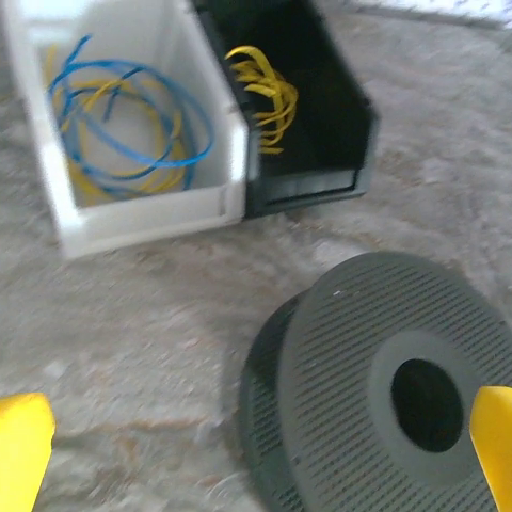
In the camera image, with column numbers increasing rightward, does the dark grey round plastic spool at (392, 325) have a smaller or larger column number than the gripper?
Larger.
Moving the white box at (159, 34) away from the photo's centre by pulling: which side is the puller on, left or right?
Left.
